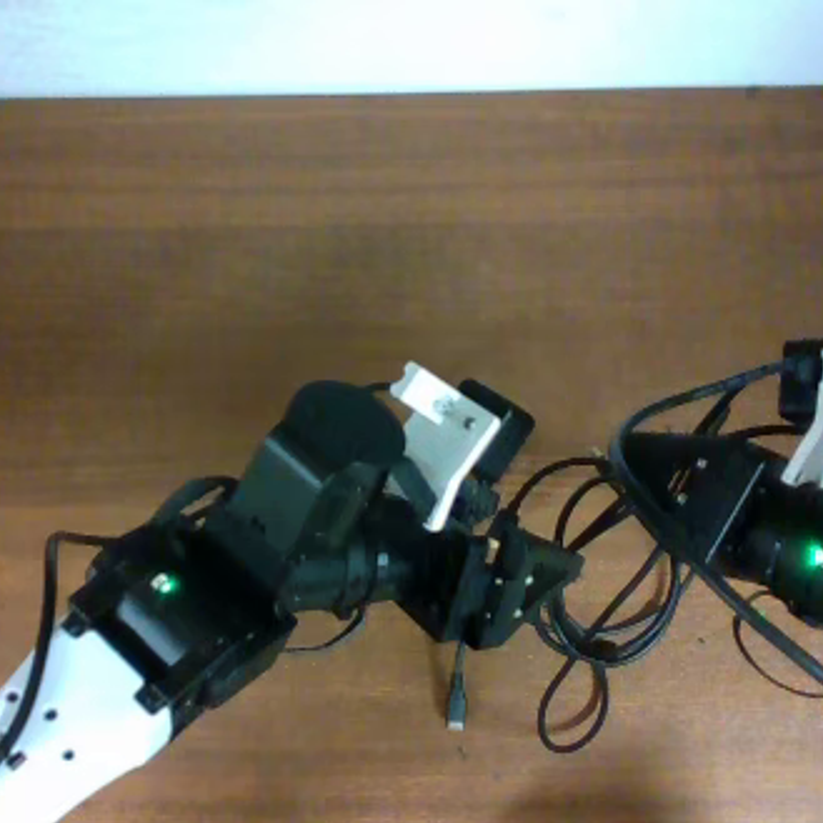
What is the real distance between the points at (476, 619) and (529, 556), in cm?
4.6
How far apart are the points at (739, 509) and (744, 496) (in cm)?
0.7
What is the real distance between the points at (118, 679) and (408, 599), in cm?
18.9
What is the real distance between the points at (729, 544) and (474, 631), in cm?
13.7
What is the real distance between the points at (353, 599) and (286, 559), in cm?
8.2
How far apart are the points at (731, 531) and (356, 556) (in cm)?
18.3
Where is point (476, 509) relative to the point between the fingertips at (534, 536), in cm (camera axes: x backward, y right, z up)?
-2.1, -3.1, 1.5
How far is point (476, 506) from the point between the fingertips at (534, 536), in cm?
4.2
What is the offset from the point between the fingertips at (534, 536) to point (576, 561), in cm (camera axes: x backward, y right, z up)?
3.7, 1.7, -1.1
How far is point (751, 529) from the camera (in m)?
0.564
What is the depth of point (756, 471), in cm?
54.4
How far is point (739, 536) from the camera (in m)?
0.564
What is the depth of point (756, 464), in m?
0.545
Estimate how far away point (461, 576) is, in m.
0.581
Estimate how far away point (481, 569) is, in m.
0.584
